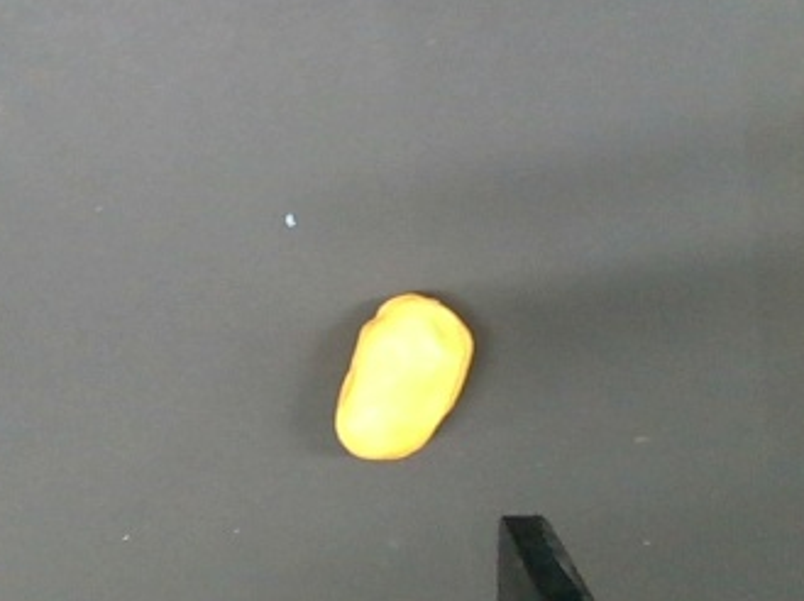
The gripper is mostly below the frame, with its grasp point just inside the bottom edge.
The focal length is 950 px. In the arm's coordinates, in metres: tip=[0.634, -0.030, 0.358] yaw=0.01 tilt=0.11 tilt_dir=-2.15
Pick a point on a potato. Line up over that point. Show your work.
Potato: at (404, 379)
Going straight down, the gripper lands at: (307, 219)
Gap right in the image ≈ 0.051 m
Gap up in the image ≈ -0.078 m
Image right, in the arm's axes = (cos(yaw), sin(yaw)) = (cos(0.01), sin(0.01)) = (1.000, 0.010)
Image up, in the arm's axes = (-sin(yaw), cos(yaw)) = (-0.010, 1.000)
Move = gap right * image right + gap up * image up = 0.051 * (1.000, 0.010) + (-0.078) * (-0.010, 1.000) = (0.052, -0.077) m
Target = tip + move = (0.634, -0.030) + (0.052, -0.077) = (0.686, -0.107) m
Distance to move = sqrt(0.052^2 + (-0.077)^2) = 0.093 m
Lined up before the move (within 0.02 m)? 0.093 >= 0.02, so no
